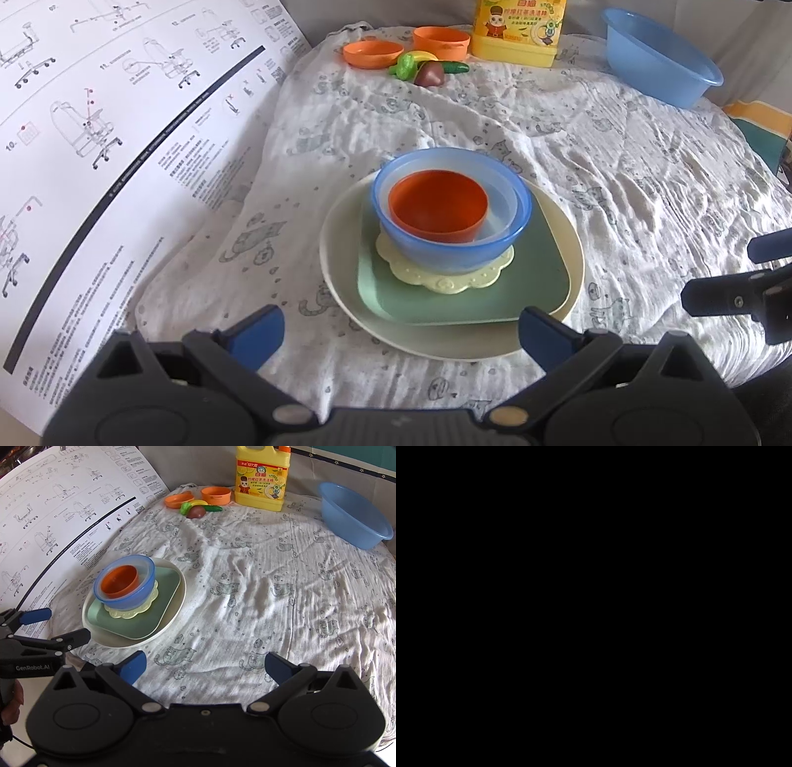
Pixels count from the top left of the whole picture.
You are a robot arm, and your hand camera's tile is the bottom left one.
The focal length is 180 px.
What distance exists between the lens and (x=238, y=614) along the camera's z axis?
0.27m

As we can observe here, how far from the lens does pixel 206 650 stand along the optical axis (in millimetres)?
237

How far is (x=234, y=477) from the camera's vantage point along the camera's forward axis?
544mm

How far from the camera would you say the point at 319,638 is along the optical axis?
23.8 centimetres

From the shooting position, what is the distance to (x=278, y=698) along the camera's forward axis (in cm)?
6.1

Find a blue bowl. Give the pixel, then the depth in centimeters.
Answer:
(133, 599), 24.3 centimeters

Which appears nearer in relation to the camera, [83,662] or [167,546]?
[83,662]

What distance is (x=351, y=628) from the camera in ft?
0.78

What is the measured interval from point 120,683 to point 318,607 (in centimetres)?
30.6

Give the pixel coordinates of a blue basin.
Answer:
(354, 515)

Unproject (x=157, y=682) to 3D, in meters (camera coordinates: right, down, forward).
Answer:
(-0.060, 0.093, 0.213)

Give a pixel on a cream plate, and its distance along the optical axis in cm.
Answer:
[111, 641], 23.7 cm

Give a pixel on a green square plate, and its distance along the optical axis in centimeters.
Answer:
(153,616), 25.5 centimeters

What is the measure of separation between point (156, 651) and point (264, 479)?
0.49m

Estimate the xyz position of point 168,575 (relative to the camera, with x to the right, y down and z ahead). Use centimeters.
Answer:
(-6.2, -5.7, 30.6)

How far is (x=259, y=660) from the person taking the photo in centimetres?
22.6

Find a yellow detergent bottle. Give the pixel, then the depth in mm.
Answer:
(260, 478), 392 mm

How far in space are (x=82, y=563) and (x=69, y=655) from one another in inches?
10.63

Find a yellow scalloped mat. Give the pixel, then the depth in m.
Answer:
(123, 614), 0.260 m

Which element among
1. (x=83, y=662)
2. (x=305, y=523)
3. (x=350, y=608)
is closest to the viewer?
(x=83, y=662)

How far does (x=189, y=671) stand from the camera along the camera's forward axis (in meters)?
0.22

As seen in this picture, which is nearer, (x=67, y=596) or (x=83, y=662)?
(x=83, y=662)

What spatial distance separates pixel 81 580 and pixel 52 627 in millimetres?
142
